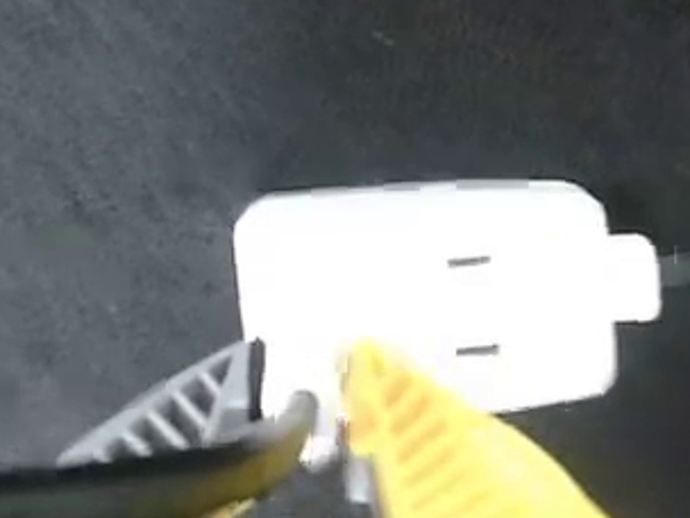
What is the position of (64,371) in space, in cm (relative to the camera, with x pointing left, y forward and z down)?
(4.0, 14.7, 1.6)

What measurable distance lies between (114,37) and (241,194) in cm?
2.6

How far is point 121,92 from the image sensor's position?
131mm

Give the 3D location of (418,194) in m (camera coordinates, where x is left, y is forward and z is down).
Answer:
(-0.010, 0.134, -0.008)

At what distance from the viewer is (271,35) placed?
12.9 centimetres

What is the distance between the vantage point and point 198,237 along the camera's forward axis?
0.14 m

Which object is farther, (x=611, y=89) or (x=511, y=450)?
(x=611, y=89)

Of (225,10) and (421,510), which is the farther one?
(225,10)

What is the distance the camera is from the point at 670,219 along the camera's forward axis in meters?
0.14

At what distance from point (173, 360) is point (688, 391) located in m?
0.07

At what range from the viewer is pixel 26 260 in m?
0.14

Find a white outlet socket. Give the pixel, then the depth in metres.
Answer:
(427, 296), 0.133 metres

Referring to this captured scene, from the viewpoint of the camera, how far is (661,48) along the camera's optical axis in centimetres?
13.0

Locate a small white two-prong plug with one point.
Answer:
(323, 437)

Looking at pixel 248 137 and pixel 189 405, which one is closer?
pixel 189 405

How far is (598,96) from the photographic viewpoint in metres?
0.13

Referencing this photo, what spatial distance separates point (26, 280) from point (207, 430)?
4.5 cm

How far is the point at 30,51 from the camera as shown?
12.9 cm

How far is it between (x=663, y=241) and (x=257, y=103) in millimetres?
58
